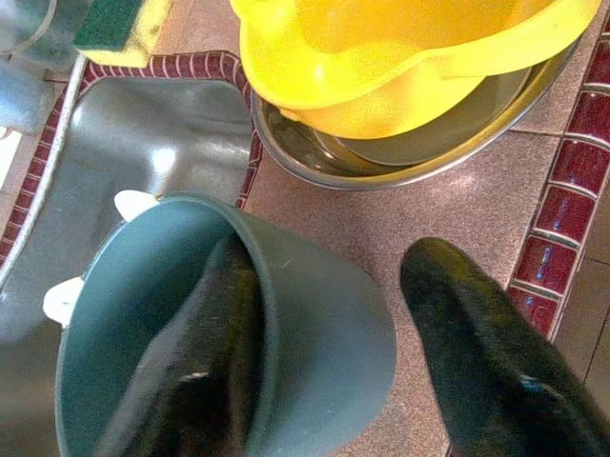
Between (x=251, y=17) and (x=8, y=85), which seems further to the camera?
(x=8, y=85)

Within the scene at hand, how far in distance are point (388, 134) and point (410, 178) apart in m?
0.02

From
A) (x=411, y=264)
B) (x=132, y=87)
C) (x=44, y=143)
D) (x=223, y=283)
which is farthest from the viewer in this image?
(x=44, y=143)

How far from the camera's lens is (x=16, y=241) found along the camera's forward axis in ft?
1.39

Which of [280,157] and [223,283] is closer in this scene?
[223,283]

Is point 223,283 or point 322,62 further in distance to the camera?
point 322,62

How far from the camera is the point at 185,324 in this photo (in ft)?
0.21

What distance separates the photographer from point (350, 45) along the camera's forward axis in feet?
0.60

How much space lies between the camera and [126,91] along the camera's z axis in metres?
0.41

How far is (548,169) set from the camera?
146 millimetres

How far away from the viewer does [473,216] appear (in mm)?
156

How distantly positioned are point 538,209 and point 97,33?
380 millimetres

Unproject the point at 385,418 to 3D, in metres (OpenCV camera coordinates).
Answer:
(0.031, 0.078, 0.157)

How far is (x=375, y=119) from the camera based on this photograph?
0.432 ft

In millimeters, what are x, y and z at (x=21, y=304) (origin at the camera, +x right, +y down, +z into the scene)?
(-334, 89, 442)

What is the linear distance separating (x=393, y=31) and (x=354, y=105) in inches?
2.80

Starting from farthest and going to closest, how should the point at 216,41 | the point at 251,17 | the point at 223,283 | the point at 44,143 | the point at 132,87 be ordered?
the point at 44,143, the point at 132,87, the point at 216,41, the point at 251,17, the point at 223,283

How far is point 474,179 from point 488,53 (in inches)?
2.69

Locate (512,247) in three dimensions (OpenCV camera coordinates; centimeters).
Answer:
(7.8, 0.8, 14.7)

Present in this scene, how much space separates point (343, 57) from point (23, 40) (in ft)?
1.20

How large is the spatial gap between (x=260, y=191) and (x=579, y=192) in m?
0.15

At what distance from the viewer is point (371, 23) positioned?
17.6 cm

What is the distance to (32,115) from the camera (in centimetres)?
42.8
